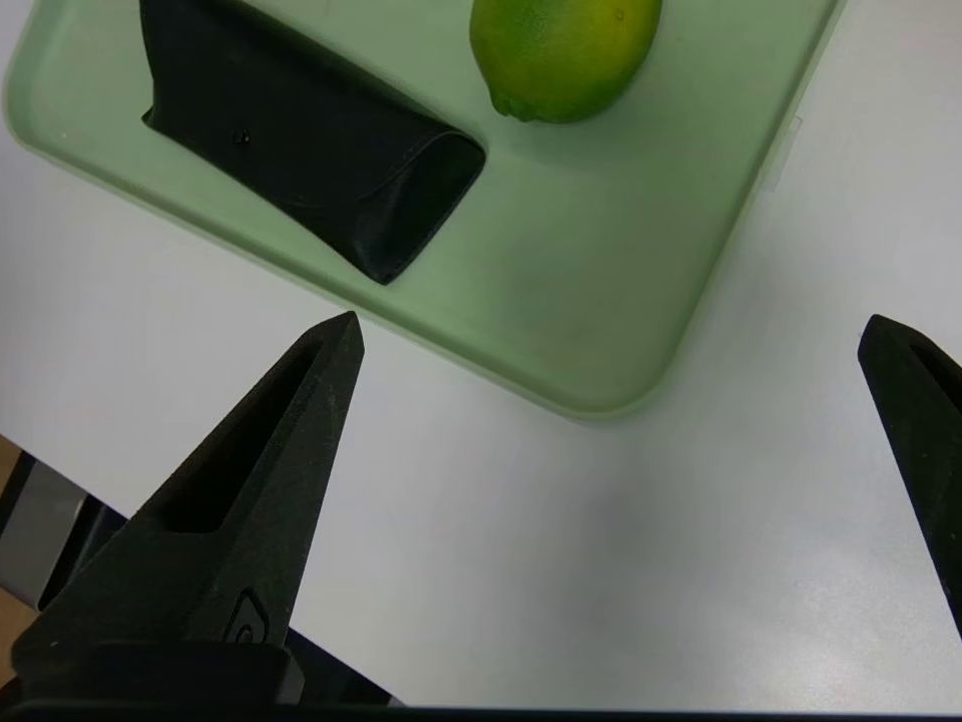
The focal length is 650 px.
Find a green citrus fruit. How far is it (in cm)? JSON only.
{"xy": [562, 48], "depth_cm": 21.7}
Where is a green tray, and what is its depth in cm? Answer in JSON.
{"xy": [553, 284], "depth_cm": 26.8}
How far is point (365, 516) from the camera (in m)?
0.282
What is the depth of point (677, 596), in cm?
24.8
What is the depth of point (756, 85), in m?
0.254
